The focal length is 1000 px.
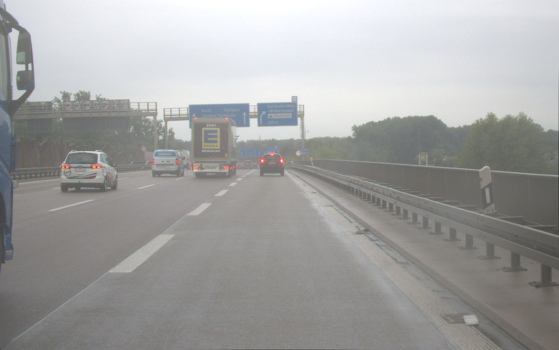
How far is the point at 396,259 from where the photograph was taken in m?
14.5

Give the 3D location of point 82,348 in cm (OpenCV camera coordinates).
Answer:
(-158, 142, 805)

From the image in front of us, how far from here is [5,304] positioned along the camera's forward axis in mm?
10250

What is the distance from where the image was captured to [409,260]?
47.4 ft

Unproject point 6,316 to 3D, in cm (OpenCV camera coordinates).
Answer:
(-260, 138, 959)

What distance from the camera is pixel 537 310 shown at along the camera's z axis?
29.8ft

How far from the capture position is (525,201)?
15051mm

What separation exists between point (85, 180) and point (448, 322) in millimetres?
30422

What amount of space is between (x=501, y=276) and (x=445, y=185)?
1094cm

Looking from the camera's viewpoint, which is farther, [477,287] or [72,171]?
[72,171]

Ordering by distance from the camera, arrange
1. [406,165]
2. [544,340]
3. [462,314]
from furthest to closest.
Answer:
[406,165] > [462,314] > [544,340]

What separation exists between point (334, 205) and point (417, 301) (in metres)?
18.5

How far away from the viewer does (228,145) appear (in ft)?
213

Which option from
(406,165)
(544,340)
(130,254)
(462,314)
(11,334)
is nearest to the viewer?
(544,340)

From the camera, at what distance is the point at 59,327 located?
899cm

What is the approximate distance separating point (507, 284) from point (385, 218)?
1073 cm

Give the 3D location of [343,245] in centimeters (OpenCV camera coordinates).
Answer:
(111, 125, 1694)

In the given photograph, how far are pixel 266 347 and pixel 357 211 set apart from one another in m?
16.8

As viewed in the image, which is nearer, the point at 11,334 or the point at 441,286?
the point at 11,334

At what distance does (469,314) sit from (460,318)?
419mm

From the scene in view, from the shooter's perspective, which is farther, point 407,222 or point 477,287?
point 407,222

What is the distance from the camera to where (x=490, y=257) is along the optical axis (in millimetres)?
13321

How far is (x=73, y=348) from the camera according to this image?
8.05 meters
